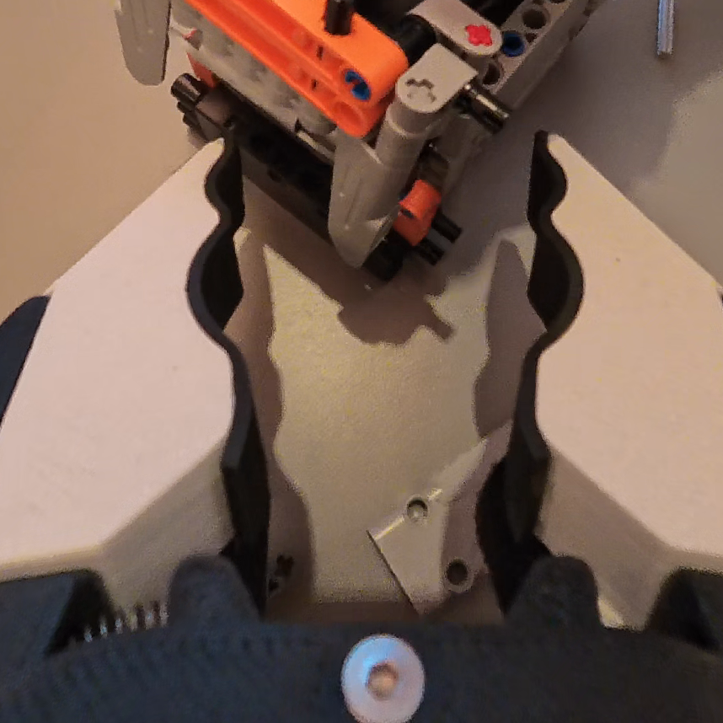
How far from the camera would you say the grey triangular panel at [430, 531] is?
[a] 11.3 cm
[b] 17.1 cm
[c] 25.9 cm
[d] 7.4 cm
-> b
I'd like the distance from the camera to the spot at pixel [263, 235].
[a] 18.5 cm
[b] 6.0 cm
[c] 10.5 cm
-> a
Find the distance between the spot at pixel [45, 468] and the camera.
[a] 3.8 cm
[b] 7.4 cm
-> b
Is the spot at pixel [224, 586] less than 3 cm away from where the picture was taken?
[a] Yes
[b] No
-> b
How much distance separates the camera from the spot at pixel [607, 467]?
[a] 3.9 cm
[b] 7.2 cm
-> b
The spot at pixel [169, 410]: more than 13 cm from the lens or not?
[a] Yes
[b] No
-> b
